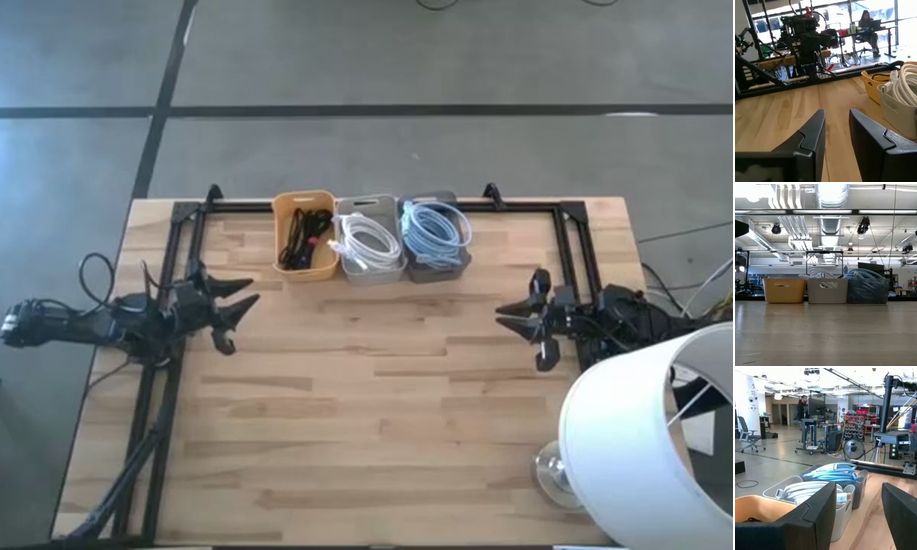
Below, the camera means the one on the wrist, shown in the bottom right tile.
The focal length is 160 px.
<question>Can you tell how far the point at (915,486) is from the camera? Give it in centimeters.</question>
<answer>57.8 centimeters</answer>
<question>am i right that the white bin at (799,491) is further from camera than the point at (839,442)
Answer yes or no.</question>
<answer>No</answer>
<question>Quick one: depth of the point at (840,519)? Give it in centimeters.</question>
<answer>34.0 centimeters</answer>
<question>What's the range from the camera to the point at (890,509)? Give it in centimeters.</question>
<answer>8.7 centimeters</answer>
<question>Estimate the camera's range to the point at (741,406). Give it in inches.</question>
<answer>226.0 inches</answer>
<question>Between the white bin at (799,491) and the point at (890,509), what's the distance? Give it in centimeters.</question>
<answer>28.6 centimeters</answer>
